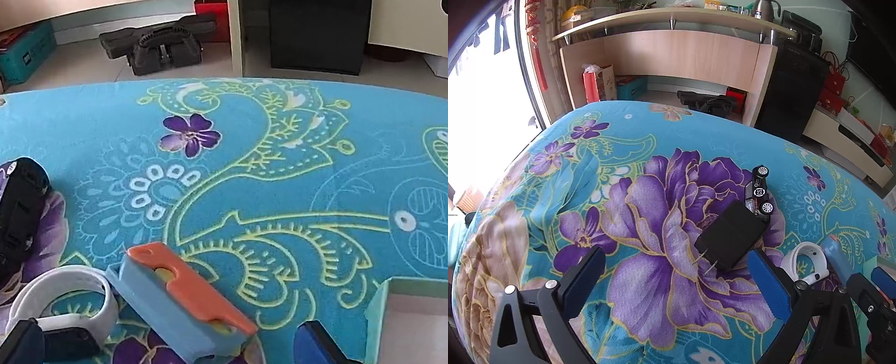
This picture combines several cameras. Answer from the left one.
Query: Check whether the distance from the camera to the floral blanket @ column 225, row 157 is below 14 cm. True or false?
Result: False
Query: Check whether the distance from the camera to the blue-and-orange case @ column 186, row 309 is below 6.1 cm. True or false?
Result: False
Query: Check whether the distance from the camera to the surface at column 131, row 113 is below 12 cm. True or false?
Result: False
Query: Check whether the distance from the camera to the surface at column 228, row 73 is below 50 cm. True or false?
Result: False
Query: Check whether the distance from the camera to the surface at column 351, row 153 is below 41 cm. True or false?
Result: True
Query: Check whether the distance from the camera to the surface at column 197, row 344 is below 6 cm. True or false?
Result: False
